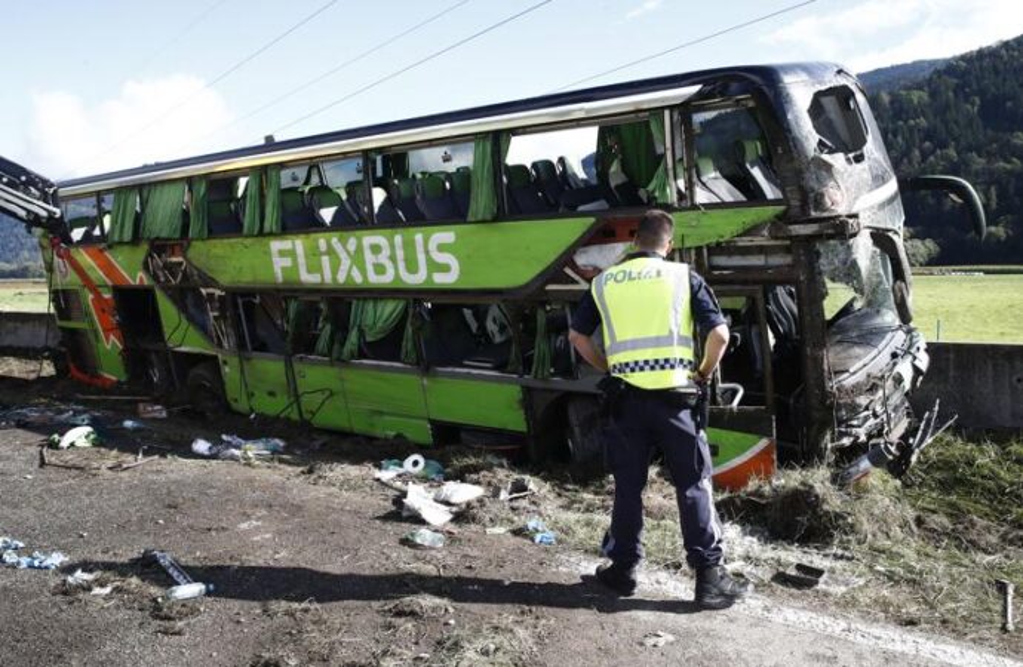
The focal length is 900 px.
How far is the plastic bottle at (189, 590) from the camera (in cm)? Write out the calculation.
Edges: (167, 595), (207, 588)
True size ≈ 21.7 cm
Size in pixels = √((207 - 167)² + (595 - 588)²) = 41 px
Depth = focal length × true size / size in pixels = 900 × 21.7 / 41 = 476.3 cm
